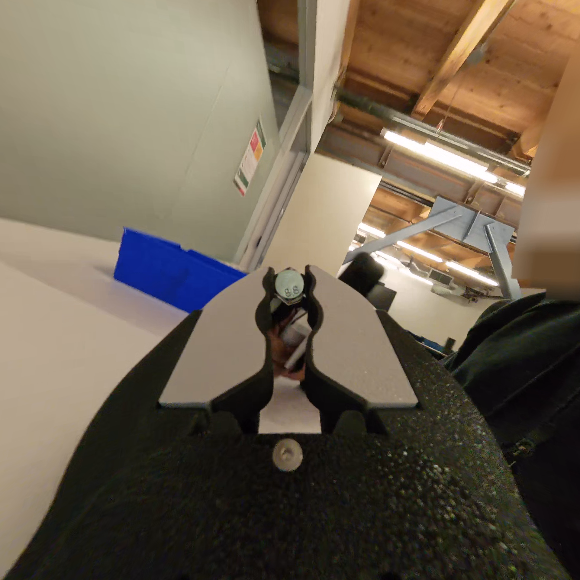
| Euclidean the silver hex bolt at column 288, row 286–the wall at column 163, row 187 | 1.1 m |
| farther item, the point at column 363, row 155 vs the silver hex bolt at column 288, row 286 | the point at column 363, row 155 |
| the wall at column 163, row 187 camera depth | 1.0 m |
| the point at column 237, row 261 observed depth | 2.2 m |
| sensor-to-point at column 368, row 136 distance | 3.3 m |
| Euclidean the point at column 368, row 136–the point at column 32, row 422 | 4.1 m |
| lens-to-point at column 156, row 55 distance | 0.7 m |
